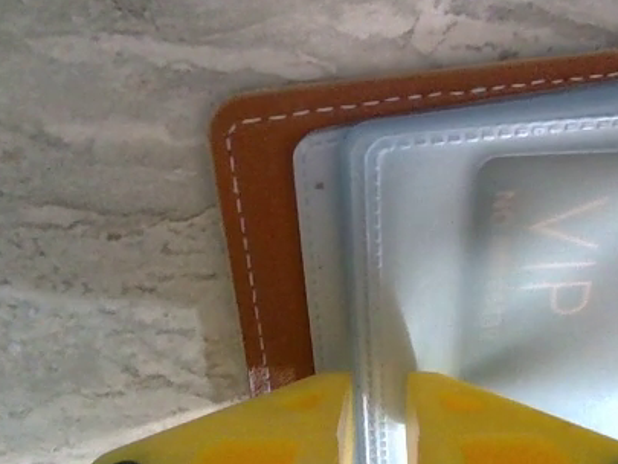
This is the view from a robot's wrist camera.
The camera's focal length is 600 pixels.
The card holder at x=263, y=225 appears at a camera distance of 8.1 centimeters.
Measured from the camera, pixel x=318, y=258 is 8.4 centimeters away.
From where the picture was taken, pixel x=255, y=289 is about 8.7 centimeters away.
By my estimate, pixel x=280, y=248 is 8.3 centimeters from the camera.
